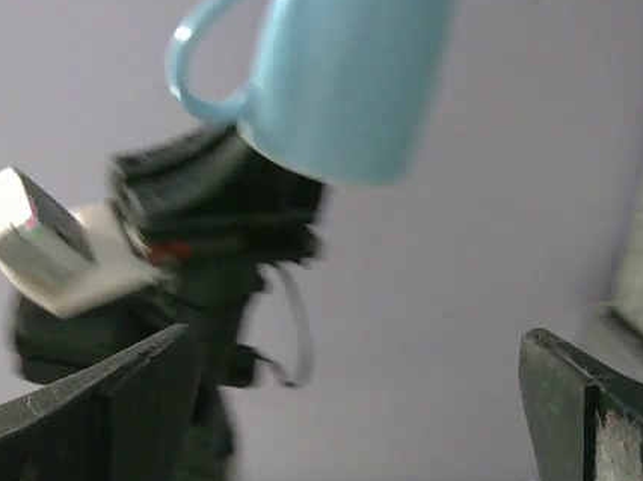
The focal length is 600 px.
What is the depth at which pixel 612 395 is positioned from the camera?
0.09m

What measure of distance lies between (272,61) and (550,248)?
52.3 centimetres

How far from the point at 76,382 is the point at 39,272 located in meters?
0.19

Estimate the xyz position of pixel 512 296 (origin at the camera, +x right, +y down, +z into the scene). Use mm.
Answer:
(231, 67, 697)

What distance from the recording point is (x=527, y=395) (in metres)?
0.14

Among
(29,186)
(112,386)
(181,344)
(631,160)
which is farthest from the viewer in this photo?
(631,160)

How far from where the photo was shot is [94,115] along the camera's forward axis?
632 mm

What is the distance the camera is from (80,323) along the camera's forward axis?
0.34m

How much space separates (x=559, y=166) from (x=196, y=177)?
477 mm

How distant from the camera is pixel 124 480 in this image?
0.10 m

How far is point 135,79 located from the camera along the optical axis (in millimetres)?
619

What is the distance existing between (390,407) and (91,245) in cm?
53.4

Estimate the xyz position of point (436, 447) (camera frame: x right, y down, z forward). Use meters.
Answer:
(0.153, 0.275, 0.767)

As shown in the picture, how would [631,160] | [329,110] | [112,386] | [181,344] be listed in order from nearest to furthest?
[112,386] → [181,344] → [329,110] → [631,160]

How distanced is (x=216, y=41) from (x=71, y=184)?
0.709 ft

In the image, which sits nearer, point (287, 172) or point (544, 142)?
point (287, 172)

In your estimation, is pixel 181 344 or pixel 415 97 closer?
pixel 181 344

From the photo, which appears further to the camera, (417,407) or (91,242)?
(417,407)

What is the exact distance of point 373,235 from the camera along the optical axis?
0.67m

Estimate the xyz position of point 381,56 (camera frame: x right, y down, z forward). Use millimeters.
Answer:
(24, -73, 238)

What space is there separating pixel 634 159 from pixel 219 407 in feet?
1.75

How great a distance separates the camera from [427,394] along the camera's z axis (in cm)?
74.1

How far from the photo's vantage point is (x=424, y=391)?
2.425 ft
